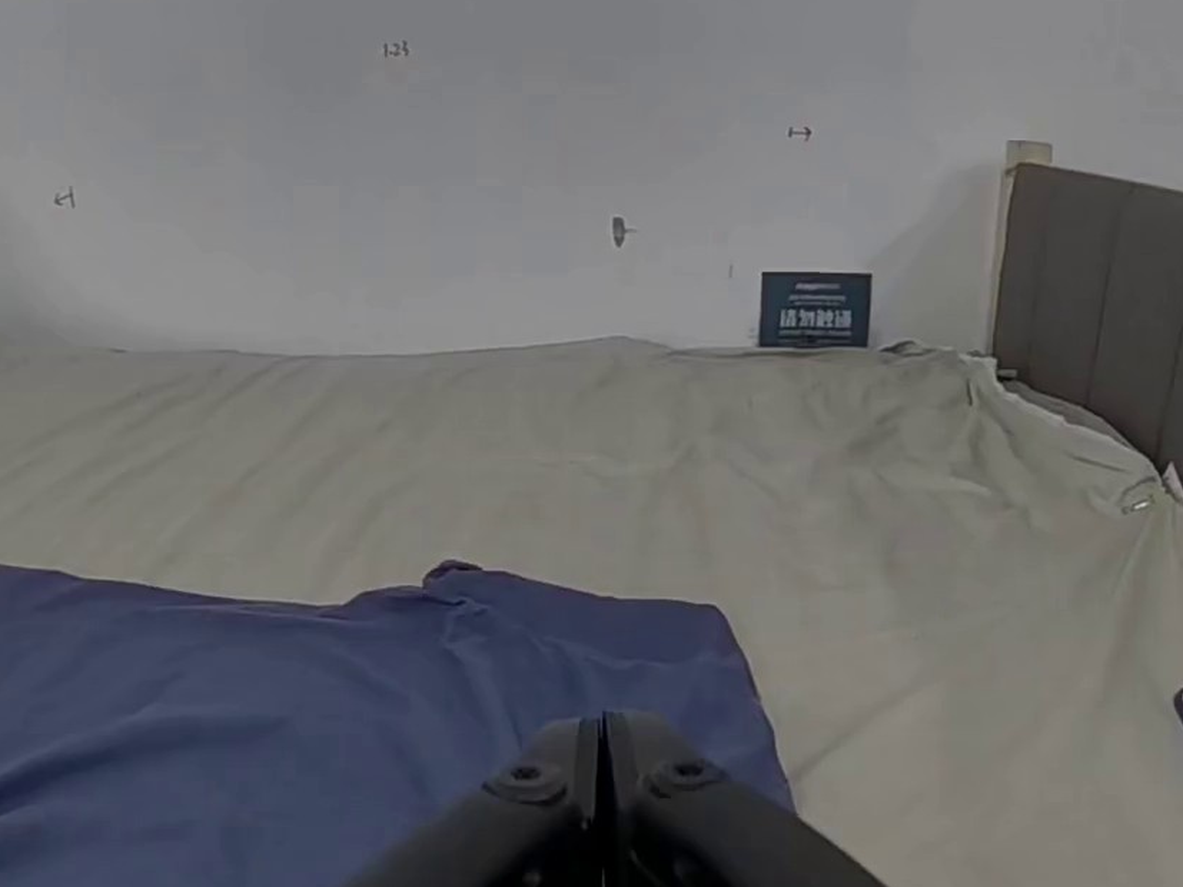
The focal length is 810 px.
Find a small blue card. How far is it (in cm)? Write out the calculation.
Pixel: (800, 304)
Endpoints: (761, 309), (869, 309)
Apparent size = 869 − 761 = 108 px
True size ≈ 17.5 cm
Depth = focal length × true size / apparent size = 810 × 17.5 / 108 = 131.2 cm
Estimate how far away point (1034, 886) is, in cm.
32.8
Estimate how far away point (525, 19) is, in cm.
112.7
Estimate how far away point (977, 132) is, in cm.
116.1
